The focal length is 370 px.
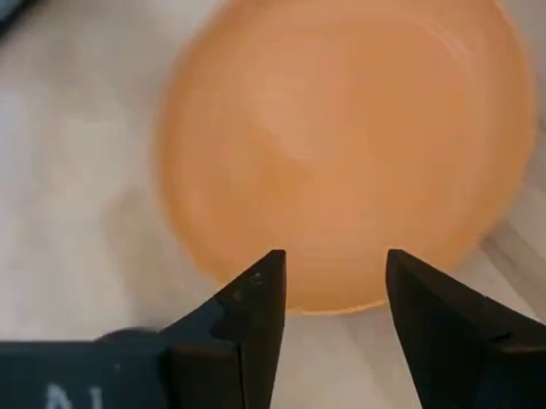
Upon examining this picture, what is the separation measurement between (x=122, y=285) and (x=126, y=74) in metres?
0.206

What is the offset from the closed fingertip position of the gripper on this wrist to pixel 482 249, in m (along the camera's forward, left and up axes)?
(0.102, -0.106, -0.007)

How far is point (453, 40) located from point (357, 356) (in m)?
0.217

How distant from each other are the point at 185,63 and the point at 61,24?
236mm

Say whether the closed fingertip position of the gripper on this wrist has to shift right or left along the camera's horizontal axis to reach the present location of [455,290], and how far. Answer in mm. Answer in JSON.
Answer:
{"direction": "right", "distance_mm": 18}

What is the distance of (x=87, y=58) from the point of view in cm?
40.8

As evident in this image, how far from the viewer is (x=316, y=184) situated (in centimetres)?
26.5

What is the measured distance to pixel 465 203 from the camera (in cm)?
21.7

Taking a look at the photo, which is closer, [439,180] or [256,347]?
[256,347]

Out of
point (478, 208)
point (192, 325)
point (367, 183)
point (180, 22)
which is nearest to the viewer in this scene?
point (192, 325)

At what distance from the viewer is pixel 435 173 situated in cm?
23.2

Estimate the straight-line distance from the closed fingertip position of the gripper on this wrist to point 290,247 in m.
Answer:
0.154

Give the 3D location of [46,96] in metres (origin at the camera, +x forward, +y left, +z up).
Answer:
(0.421, 0.245, 0.118)

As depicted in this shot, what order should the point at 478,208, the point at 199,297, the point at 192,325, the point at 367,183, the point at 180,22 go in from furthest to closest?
the point at 180,22
the point at 199,297
the point at 367,183
the point at 478,208
the point at 192,325

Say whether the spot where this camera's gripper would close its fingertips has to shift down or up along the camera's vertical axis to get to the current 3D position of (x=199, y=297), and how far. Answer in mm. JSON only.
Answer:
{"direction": "down", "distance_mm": 50}

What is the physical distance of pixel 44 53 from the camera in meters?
0.441

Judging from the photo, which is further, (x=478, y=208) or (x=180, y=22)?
(x=180, y=22)

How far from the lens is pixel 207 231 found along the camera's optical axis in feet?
0.926

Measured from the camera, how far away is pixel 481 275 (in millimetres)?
208

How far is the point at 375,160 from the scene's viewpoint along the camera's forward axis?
25.1 centimetres

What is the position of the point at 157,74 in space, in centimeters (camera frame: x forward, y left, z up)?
(35.9, 10.8, 12.3)

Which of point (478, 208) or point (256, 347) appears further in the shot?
point (478, 208)

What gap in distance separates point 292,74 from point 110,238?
0.210 m

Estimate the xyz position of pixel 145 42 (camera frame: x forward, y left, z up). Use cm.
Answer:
(37.7, 12.6, 16.0)

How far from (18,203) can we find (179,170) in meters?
0.212

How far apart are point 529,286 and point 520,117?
9.6 centimetres

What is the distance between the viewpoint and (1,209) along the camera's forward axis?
405 mm
